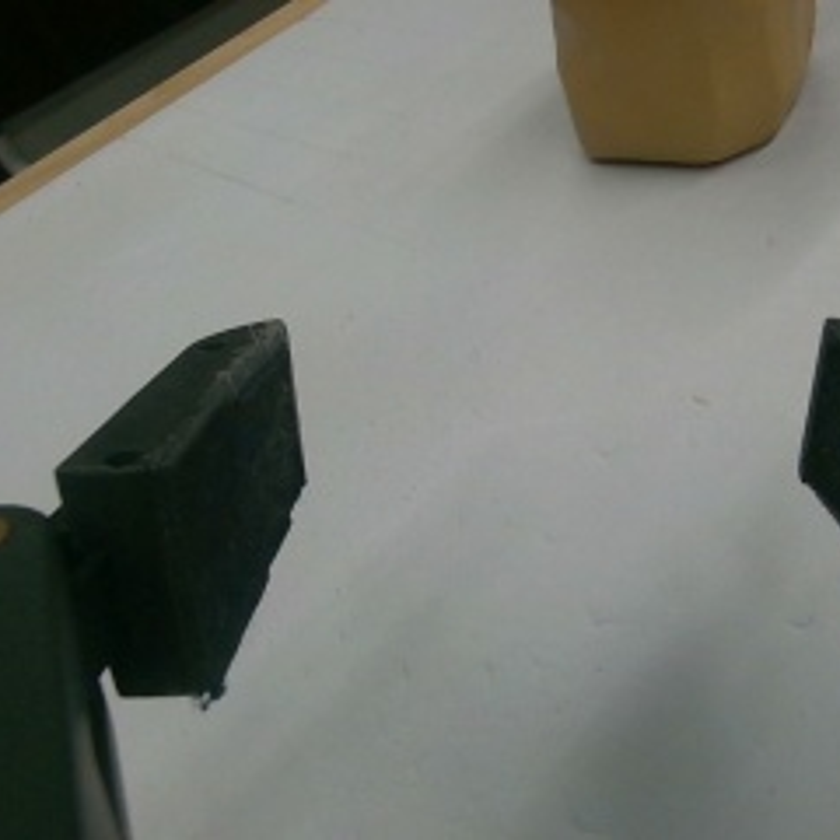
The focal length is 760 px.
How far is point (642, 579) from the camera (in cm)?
14.9
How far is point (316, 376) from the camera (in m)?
0.21
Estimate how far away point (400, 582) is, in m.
0.16
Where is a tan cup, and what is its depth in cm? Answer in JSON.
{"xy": [680, 68], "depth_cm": 20.5}
